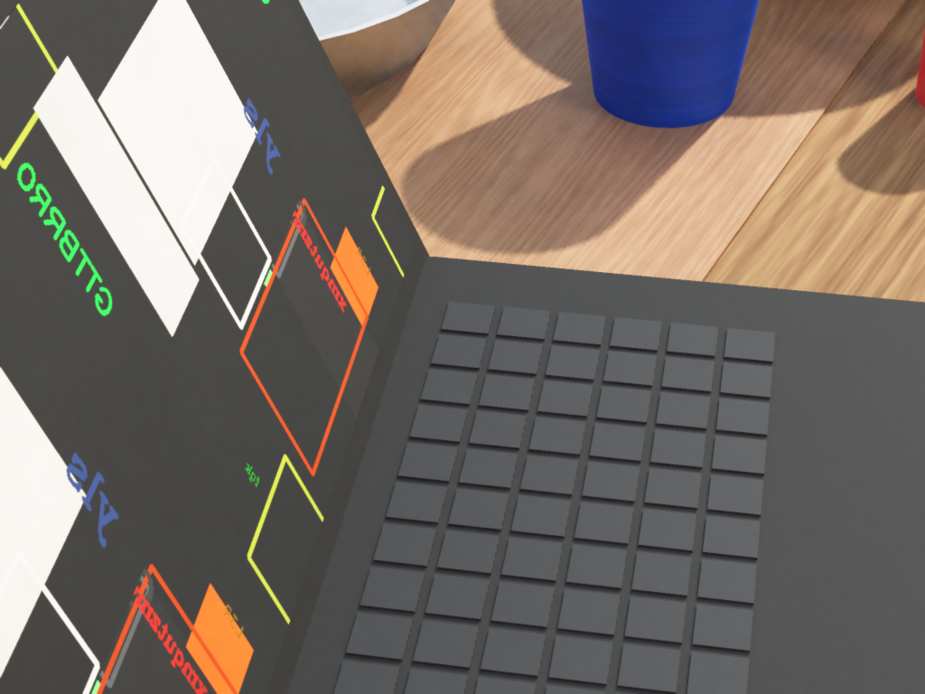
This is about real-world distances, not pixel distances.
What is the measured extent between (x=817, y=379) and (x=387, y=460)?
14.5cm

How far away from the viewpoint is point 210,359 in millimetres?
564

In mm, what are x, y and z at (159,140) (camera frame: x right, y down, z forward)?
(-83, -57, 566)

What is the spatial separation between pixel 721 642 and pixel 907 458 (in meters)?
0.104

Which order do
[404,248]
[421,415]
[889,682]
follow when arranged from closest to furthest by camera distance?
[889,682] → [421,415] → [404,248]

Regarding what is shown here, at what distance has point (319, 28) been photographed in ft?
2.873

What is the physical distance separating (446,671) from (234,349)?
108 mm

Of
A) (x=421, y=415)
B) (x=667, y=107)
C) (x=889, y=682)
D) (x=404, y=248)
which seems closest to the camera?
(x=889, y=682)

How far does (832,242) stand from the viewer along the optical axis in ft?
2.483

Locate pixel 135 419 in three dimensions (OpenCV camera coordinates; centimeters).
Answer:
(-8.3, 1.8, 52.1)

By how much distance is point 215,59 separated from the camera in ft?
1.997

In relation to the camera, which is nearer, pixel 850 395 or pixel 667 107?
pixel 850 395

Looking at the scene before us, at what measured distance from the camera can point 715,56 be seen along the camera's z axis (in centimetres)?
79.7

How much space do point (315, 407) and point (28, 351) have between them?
0.146 m

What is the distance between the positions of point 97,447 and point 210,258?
92 mm

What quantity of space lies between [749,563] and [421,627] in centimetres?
9.9

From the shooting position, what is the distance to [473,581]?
59.5cm

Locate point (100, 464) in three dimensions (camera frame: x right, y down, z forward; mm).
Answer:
(-88, 29, 501)

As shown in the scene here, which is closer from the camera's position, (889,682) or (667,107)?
(889,682)

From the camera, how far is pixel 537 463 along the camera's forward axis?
63.6cm

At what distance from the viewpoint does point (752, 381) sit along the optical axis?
2.191 ft

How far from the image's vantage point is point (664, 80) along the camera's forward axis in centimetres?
80.1
